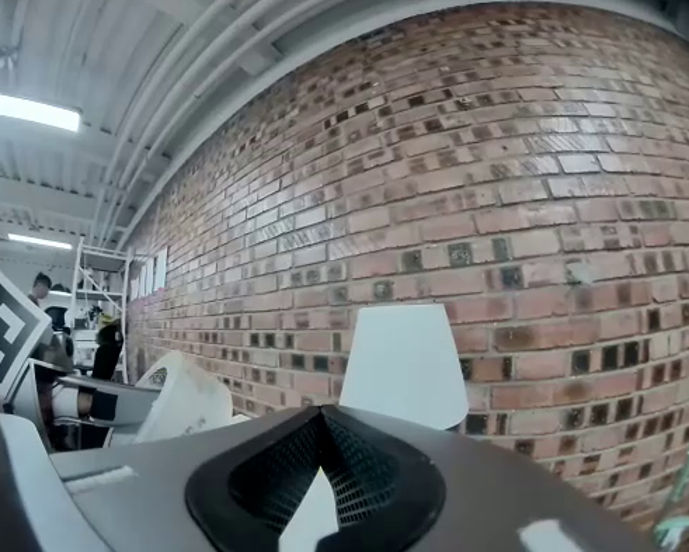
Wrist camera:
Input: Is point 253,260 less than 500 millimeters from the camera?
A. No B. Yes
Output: A. No
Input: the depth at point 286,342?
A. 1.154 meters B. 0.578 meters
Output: B. 0.578 meters
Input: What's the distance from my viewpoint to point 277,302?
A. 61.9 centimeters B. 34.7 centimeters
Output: A. 61.9 centimeters
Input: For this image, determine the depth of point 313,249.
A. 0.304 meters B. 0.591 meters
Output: B. 0.591 meters
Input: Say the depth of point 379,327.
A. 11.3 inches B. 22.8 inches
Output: A. 11.3 inches
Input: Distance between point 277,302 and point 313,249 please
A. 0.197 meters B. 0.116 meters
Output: A. 0.197 meters
